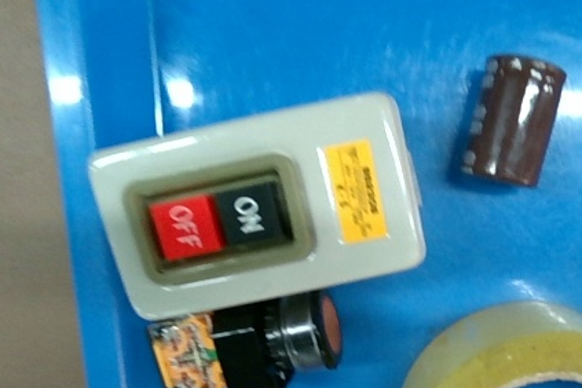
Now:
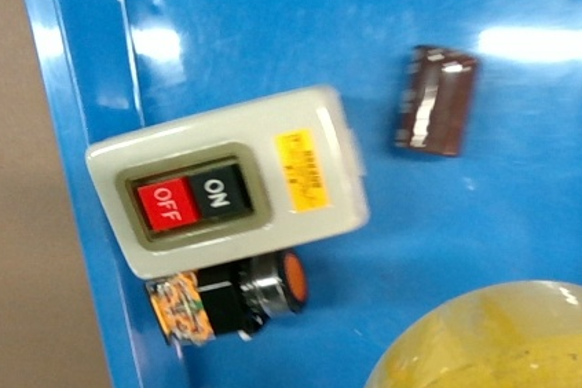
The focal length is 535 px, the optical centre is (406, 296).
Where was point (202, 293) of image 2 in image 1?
[218, 340]
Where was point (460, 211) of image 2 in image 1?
[527, 253]
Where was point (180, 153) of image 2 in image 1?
[207, 164]
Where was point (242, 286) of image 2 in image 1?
[268, 334]
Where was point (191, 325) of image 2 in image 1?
[201, 380]
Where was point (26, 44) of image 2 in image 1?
[31, 42]
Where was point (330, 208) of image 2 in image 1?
[387, 239]
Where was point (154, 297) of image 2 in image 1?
[158, 344]
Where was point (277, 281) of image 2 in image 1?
[311, 328]
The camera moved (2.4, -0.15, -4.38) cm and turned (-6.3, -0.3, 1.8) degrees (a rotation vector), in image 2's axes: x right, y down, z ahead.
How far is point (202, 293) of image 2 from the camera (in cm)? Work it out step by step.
Same point in image 1: (218, 340)
Lens distortion: small
Without the rotation = (218, 340) rotated by (6.3, 0.3, -1.8) degrees = (222, 287)
Disparity in x = 222 - 202 = 20 px
Pixels from centre = 222 - 406 = -184 px
Depth = (focal length × move right - pixels from centre × move ahead) / disparity = (535 × 2.4 - (-184) × (-4.38)) / 20 = (1284 - 805.92) / 20 = 478.08 / 20 = 23.9 cm
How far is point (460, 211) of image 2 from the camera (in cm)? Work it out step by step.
Same point in image 1: (527, 253)
Lens distortion: small
Without the rotation = (527, 253) rotated by (6.3, 0.3, -1.8) degrees = (529, 189)
Disparity in x = 529 - 460 = 69 px
Pixels from centre = 529 - 406 = 123 px
Depth = (focal length × move right - pixels from centre × move ahead) / disparity = (535 × 2.4 - 123 × (-4.38)) / 69 = (1284 - (-538.74)) / 69 = 1822.74 / 69 = 26.4 cm
